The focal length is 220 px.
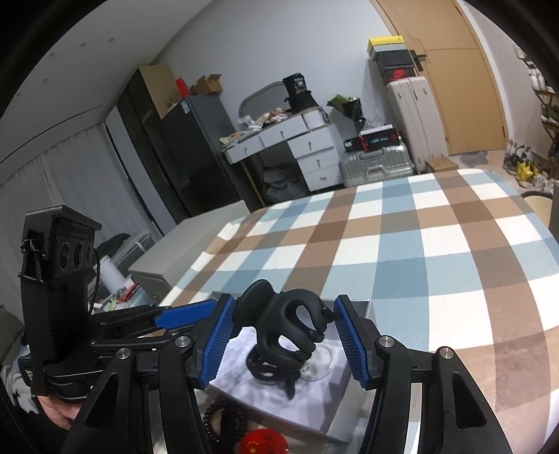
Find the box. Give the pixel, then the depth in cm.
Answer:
(321, 409), 13.4 cm

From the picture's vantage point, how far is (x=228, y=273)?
0.400m

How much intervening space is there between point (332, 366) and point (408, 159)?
4.326 ft

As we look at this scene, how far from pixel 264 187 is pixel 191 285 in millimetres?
1740

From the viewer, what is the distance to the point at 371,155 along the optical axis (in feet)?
3.837

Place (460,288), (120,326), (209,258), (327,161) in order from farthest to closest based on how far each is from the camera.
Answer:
(327,161), (209,258), (460,288), (120,326)

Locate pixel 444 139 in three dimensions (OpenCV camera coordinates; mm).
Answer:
(1091, -707, 1053)

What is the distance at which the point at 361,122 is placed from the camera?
150.5 centimetres

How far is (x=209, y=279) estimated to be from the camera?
16.27 inches

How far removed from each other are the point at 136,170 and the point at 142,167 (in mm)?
165

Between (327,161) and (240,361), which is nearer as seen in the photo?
(240,361)

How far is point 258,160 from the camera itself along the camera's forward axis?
210.5 centimetres

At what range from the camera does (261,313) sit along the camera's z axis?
11.3 centimetres

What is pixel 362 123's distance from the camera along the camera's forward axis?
1.502 m

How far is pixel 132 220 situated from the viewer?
2681 millimetres

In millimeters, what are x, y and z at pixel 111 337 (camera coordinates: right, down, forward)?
(-135, 73, 114)

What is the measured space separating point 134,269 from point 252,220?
45.9 centimetres

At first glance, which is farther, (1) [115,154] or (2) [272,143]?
(1) [115,154]
